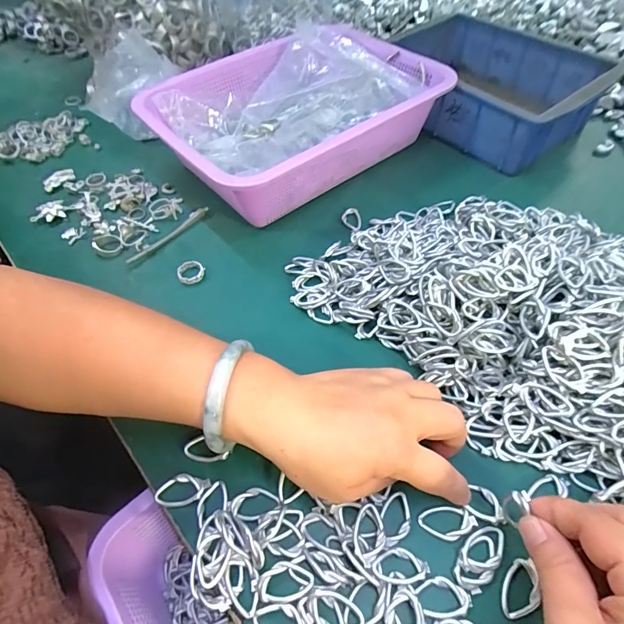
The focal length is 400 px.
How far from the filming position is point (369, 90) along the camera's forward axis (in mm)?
461

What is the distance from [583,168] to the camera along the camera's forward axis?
46.7 centimetres

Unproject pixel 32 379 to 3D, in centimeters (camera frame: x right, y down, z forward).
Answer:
(-16.5, 4.0, 23.8)

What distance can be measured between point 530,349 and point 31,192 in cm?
53.6

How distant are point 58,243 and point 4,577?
0.340 meters

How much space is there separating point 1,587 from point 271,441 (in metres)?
0.127

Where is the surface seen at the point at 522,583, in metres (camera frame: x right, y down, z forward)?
(0.120, 0.155, 0.229)

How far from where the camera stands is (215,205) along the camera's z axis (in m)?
0.440

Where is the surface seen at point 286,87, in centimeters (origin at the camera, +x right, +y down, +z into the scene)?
(-3.0, -26.8, 48.2)

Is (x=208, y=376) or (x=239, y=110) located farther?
(x=239, y=110)

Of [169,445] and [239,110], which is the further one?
[239,110]

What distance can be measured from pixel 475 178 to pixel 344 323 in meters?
0.256

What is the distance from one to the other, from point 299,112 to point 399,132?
118 mm

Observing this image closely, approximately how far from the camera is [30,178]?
0.482 metres

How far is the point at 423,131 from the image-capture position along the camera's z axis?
0.499 meters

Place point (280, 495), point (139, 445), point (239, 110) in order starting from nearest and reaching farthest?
point (280, 495) < point (139, 445) < point (239, 110)

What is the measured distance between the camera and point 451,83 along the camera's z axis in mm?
424

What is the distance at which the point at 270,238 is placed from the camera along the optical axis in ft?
1.361

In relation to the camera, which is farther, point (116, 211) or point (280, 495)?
point (116, 211)

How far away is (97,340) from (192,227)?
222 mm

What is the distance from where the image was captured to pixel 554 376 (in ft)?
0.858

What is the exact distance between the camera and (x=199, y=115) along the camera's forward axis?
0.448 metres

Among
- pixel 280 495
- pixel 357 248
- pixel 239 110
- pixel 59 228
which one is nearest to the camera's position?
pixel 280 495
